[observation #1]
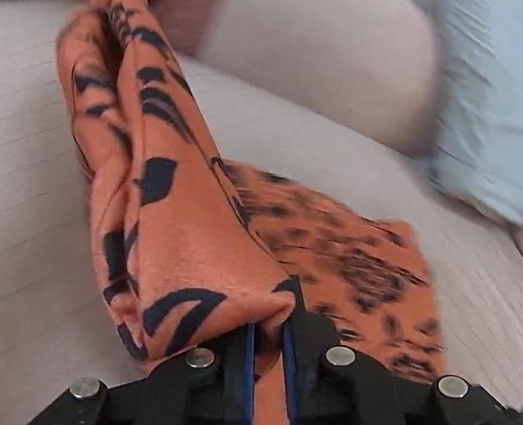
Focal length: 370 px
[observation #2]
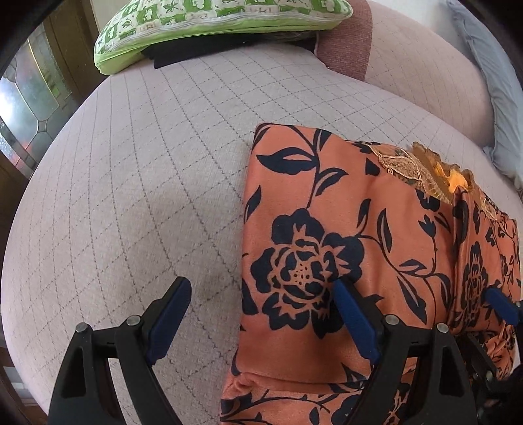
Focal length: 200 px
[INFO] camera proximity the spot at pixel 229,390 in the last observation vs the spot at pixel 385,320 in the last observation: spot at pixel 385,320 in the last observation
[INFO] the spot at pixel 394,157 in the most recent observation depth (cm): 15.7
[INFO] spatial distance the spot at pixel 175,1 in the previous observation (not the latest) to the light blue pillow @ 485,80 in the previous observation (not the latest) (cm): 54.0
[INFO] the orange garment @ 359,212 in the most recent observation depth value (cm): 12.0
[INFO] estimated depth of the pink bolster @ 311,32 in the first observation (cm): 55.5
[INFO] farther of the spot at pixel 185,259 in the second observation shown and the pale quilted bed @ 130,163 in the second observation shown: pale quilted bed @ 130,163 in the second observation shown
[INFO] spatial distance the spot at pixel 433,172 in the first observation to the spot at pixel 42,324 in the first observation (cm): 62.5
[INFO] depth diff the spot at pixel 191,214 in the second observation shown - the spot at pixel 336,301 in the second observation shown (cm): 4.2
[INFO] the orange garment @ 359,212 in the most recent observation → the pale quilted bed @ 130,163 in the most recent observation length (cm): 20.9
